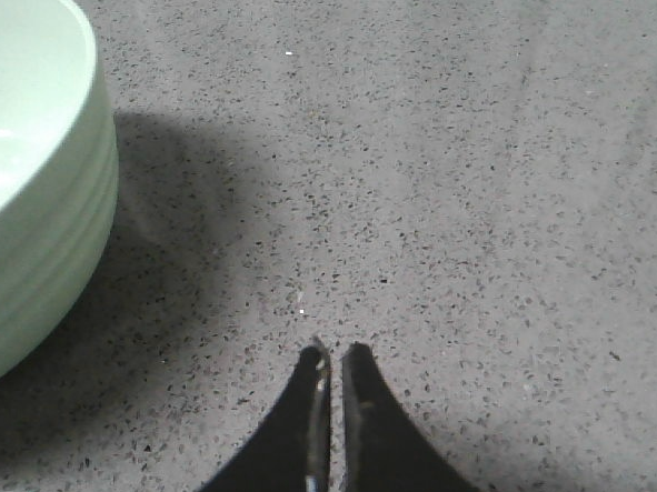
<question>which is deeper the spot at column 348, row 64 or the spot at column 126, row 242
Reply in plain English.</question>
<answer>The spot at column 348, row 64, I'd say.</answer>
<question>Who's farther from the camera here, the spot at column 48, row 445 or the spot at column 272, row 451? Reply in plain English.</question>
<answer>That would be the spot at column 48, row 445.</answer>
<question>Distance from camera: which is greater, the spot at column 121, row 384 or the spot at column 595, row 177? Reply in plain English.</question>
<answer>That's the spot at column 595, row 177.</answer>
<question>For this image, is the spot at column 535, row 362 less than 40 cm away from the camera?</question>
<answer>Yes.</answer>
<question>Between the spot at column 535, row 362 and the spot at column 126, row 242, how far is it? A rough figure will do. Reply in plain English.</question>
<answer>~18 cm</answer>
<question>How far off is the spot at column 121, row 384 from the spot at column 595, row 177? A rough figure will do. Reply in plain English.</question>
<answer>Roughly 23 cm in a straight line.</answer>
